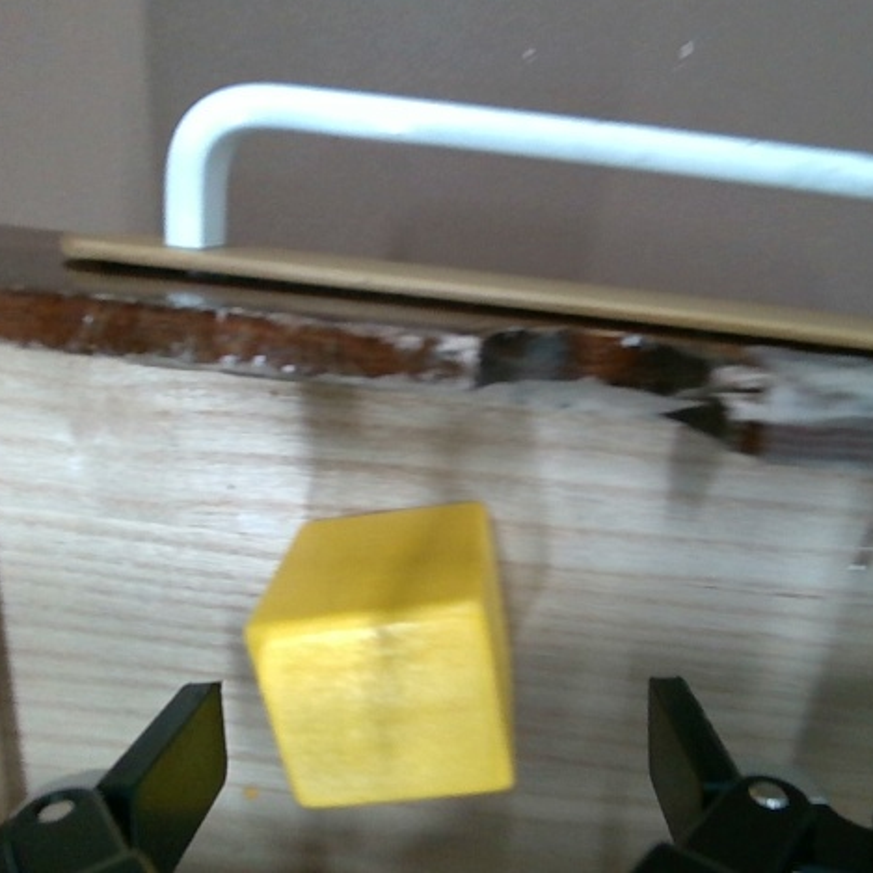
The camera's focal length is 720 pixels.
[request] In the camera's image, would moving the handle @ (609, 147) straight to the right head it toward the block @ (384, 656)?
[reply] no
[request] If the robot pushed the handle @ (609, 147) sideways toward the block @ (384, 656), would it push to the left or right, as seen by the camera?
[reply] left
